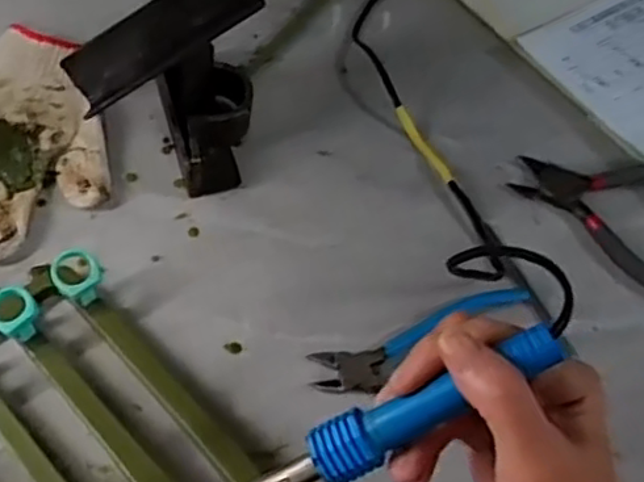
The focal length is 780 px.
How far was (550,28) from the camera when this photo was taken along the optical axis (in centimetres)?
66.4

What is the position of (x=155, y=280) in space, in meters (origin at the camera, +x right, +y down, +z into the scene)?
(-0.106, 0.025, 0.493)

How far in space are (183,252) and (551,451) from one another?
0.908ft

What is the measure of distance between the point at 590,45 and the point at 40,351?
0.503 m

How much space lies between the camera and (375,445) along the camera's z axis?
0.325m

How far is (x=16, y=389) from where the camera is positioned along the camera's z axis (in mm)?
444

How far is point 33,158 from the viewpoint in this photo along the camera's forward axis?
1.699 feet

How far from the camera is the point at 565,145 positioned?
595 millimetres

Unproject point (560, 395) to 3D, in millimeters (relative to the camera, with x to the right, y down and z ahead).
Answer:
(98, 63, 334)

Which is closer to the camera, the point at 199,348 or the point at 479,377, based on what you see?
the point at 479,377

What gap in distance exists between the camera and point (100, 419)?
42.4 cm

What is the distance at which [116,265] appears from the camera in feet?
1.626

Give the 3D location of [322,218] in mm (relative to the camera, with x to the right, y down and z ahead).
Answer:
(0, -16, 530)

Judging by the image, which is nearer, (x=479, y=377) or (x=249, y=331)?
(x=479, y=377)

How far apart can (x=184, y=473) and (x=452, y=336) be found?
0.193 m

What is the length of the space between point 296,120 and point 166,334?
0.647 ft

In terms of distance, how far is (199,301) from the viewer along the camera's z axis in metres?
0.491

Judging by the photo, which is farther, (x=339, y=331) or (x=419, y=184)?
(x=419, y=184)

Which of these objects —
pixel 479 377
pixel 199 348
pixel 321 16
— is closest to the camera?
pixel 479 377

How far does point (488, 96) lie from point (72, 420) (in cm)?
38.0

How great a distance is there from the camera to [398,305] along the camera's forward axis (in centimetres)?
51.0

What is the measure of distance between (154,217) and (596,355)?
30.5 centimetres

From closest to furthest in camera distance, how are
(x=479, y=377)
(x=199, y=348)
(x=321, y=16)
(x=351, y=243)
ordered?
(x=479, y=377)
(x=199, y=348)
(x=351, y=243)
(x=321, y=16)
